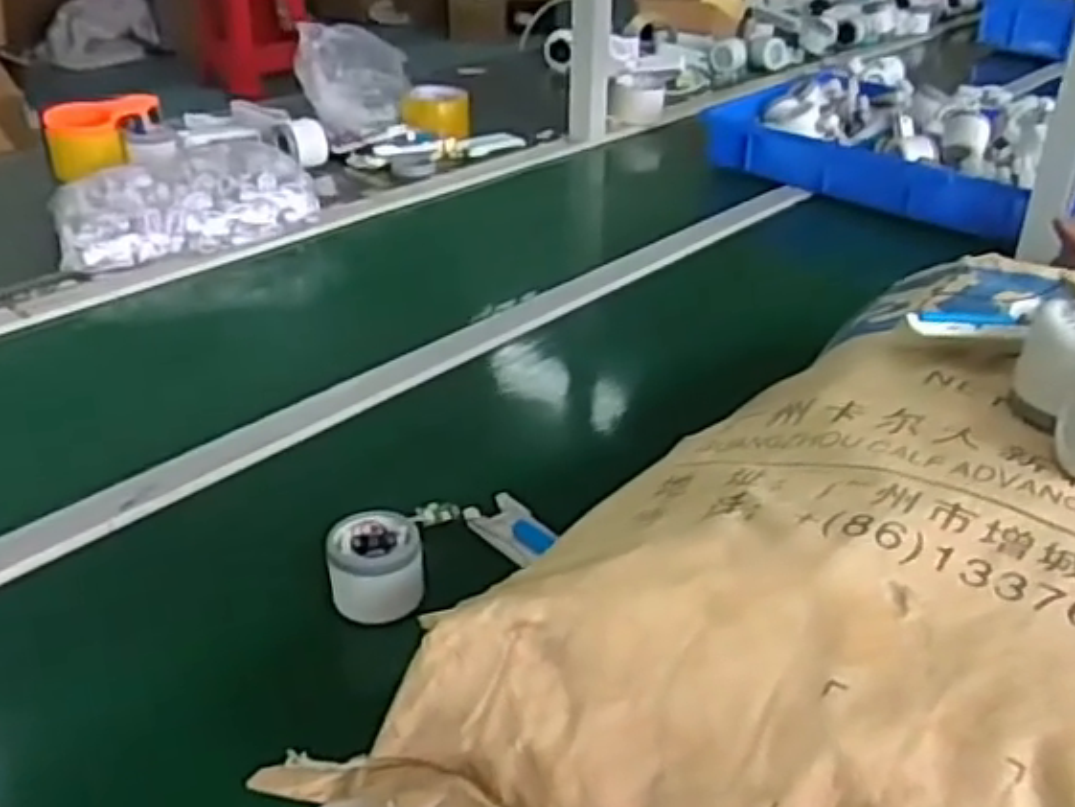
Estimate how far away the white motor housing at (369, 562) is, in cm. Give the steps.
Endpoints: (373, 510), (373, 627)
Actual span ≈ 7.6 cm
Apparent span = 627 - 510 = 117 px
Focal length ≈ 1070 px
Distance from the camera = focal length * actual span / apparent span = 1070 * 7.6 / 117 = 69.5 cm
